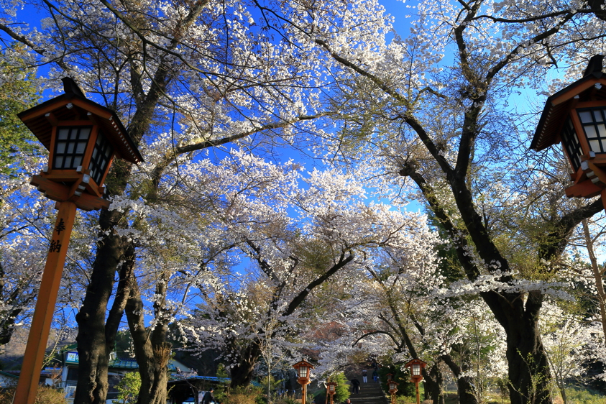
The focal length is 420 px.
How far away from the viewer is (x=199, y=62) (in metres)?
5.11

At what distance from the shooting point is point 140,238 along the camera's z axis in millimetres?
9085

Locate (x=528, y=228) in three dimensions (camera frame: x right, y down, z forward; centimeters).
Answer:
(440, 51, 806)

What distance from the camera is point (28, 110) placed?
176 inches

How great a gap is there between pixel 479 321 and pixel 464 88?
40.5 feet

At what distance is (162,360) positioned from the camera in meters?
11.4

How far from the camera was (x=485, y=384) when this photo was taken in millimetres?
20307

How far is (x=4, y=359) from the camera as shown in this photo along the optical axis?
109 ft

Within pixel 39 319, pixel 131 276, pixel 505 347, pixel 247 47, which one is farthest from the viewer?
pixel 505 347

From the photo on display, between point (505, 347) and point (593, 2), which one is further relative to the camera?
point (505, 347)

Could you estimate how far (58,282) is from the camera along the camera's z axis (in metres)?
4.24

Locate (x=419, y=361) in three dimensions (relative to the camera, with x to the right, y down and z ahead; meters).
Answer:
(3.85, 5.25, 13.76)

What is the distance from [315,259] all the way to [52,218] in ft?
24.3

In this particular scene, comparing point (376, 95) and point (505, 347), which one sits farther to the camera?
point (505, 347)

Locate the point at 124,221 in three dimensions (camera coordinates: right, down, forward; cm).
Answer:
(-359, 38, 858)

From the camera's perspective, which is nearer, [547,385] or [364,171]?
[547,385]

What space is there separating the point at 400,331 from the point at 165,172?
1310 centimetres

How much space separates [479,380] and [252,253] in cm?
1076

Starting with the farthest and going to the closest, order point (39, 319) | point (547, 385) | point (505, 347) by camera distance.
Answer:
point (505, 347), point (547, 385), point (39, 319)

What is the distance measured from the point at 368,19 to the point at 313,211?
887cm

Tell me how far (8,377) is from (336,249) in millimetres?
15265

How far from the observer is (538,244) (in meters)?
8.13

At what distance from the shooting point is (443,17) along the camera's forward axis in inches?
359
